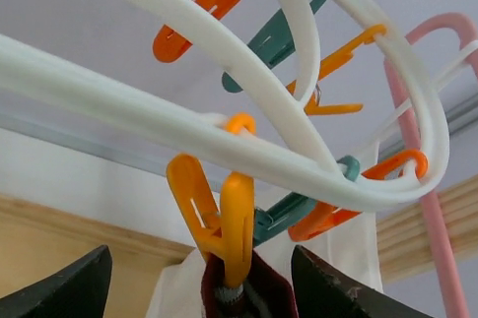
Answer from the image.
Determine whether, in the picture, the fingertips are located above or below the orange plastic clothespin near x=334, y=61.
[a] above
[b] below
b
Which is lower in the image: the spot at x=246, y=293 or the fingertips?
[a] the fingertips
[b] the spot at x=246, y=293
b
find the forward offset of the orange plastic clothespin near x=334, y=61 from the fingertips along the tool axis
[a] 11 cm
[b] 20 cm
a
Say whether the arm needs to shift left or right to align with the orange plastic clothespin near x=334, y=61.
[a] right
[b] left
a
